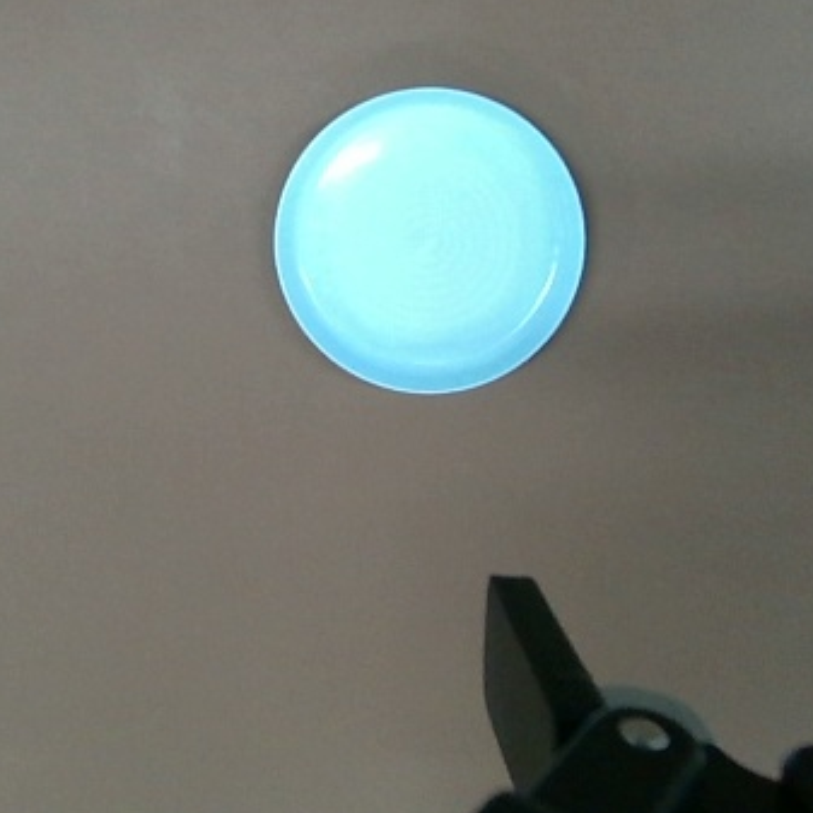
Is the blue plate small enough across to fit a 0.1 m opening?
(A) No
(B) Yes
(A)
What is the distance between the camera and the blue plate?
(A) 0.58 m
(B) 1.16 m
(A)
